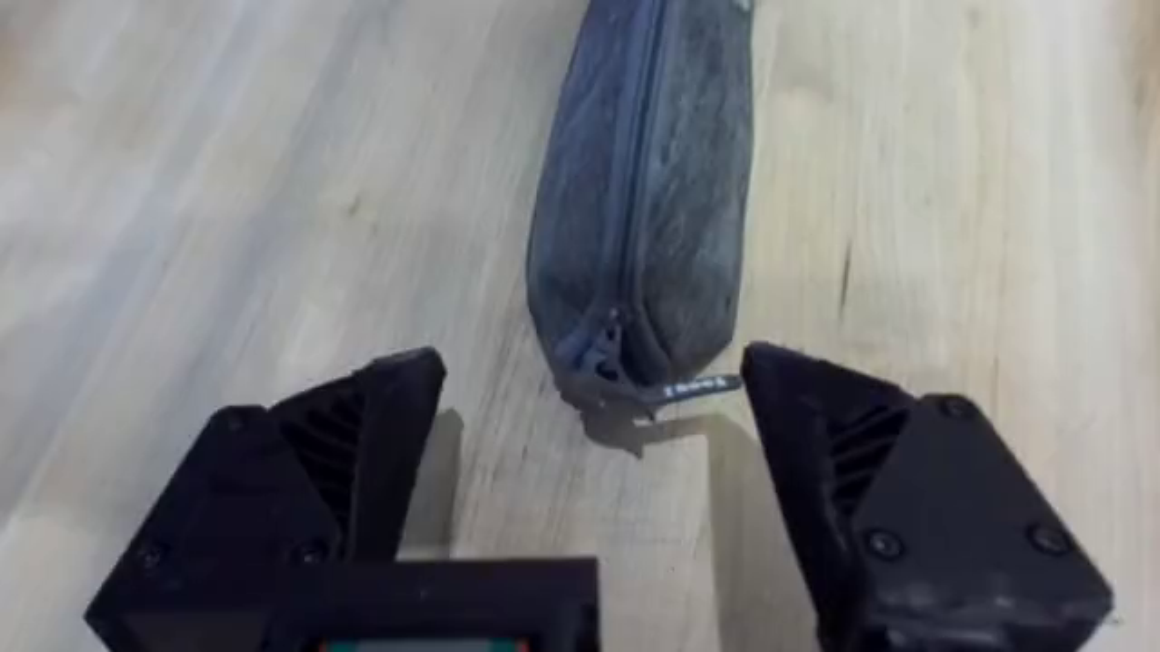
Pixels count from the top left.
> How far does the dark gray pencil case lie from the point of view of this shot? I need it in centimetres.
20.1
